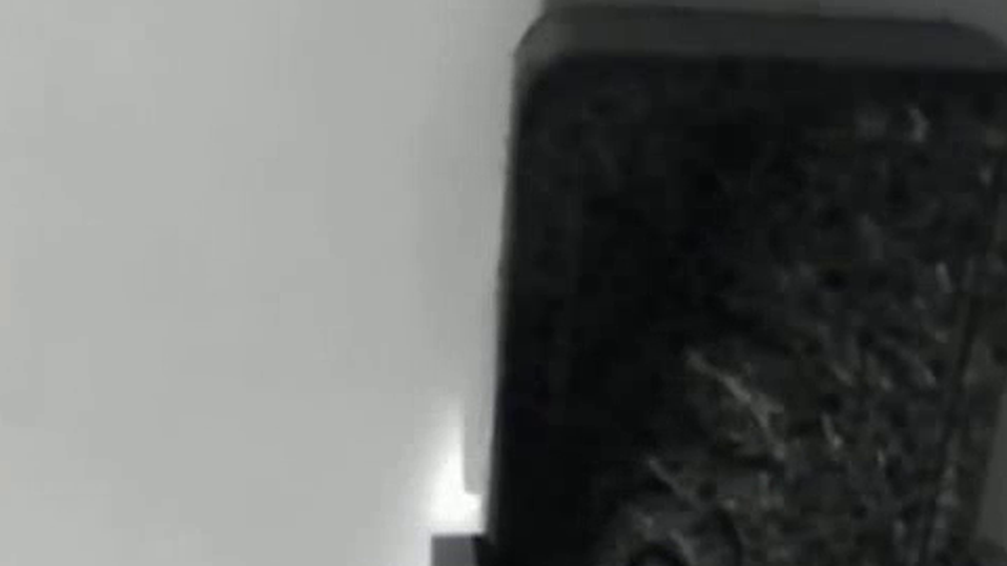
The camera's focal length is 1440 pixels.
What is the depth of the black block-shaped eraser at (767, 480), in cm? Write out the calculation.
True size ≈ 4.9 cm
Opposite edges: (491, 456), (979, 500)
Size in pixels = √((979 - 491)² + (500 - 456)²) = 490 px
Distance from the camera = focal length · true size / size in pixels = 1440 · 4.9 / 490 = 14.4 cm
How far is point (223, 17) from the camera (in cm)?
16.5
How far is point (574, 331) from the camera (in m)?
0.140
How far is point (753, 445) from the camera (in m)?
0.143
